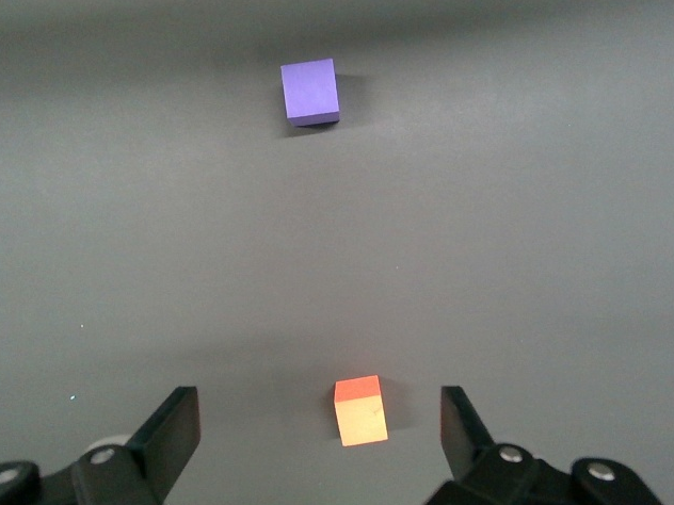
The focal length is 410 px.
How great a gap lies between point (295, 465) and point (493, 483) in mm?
588

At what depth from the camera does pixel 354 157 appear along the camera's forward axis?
21.43 inches

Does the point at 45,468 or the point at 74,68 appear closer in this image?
the point at 74,68

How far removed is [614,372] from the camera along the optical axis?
1.886ft

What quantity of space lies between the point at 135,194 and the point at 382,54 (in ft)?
1.23

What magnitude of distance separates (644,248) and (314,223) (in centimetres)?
44.7

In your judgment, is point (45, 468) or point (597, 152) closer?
point (597, 152)

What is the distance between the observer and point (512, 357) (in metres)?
0.58

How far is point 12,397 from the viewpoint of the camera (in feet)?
1.99

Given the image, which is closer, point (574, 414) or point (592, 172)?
point (592, 172)

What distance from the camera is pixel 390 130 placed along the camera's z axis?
0.54 metres

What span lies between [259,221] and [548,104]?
0.41 metres

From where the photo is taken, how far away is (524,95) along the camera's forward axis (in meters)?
0.53

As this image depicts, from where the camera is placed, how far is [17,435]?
24.23 inches

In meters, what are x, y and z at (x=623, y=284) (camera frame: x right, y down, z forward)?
(0.392, 0.044, 0.557)

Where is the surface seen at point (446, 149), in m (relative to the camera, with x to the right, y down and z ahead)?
(0.143, -0.135, 0.540)

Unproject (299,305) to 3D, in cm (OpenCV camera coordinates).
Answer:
(-5.3, 7.3, 57.4)

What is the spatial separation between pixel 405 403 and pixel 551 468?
51.0 cm

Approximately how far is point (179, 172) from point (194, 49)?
6.24 inches

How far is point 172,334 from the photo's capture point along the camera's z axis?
586mm

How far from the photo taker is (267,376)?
1.938 ft
